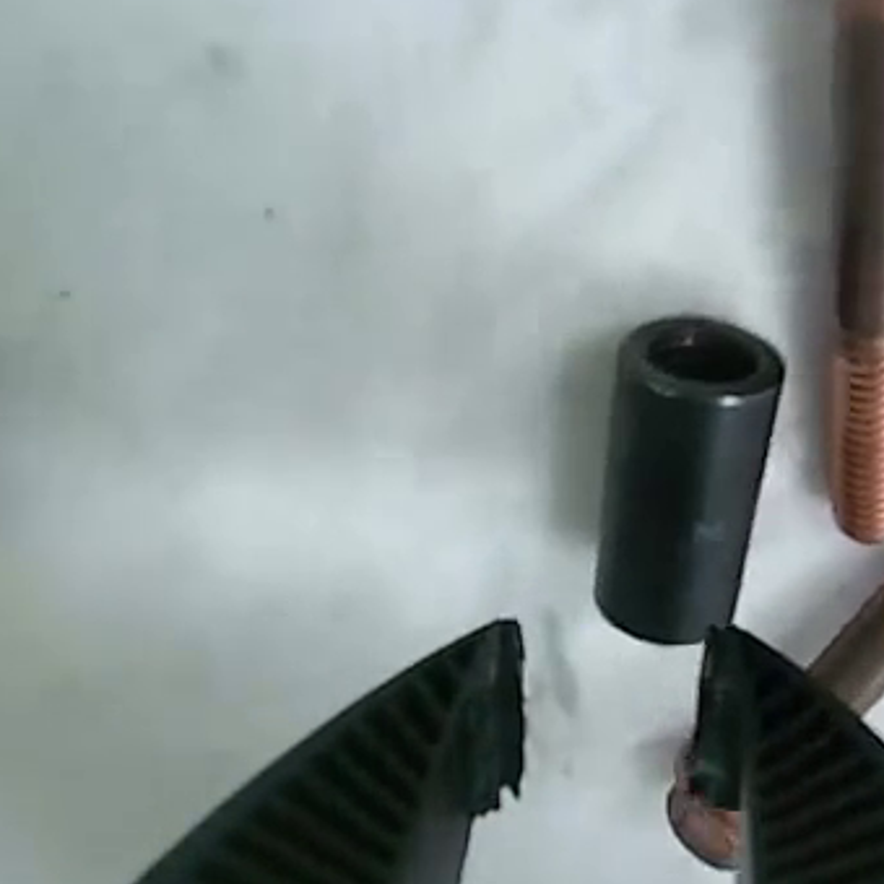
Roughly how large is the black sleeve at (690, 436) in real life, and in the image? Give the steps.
Physical size ~ 4.1 cm
Edges: (663, 644), (707, 317)
Size in pixels = sqrt((707 - 663)**2 + (644 - 317)**2) = 330 px
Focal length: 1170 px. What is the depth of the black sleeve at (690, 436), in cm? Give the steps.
Depth = focal length * physical size / size in pixels = 1170 * 4.1 / 330 = 14.5 cm
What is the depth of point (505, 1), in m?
0.118
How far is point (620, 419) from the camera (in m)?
0.135
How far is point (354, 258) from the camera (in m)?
0.131
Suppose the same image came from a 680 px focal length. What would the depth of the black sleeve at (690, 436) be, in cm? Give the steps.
Depth = focal length * physical size / size in pixels = 680 * 4.1 / 330 = 8.4 cm
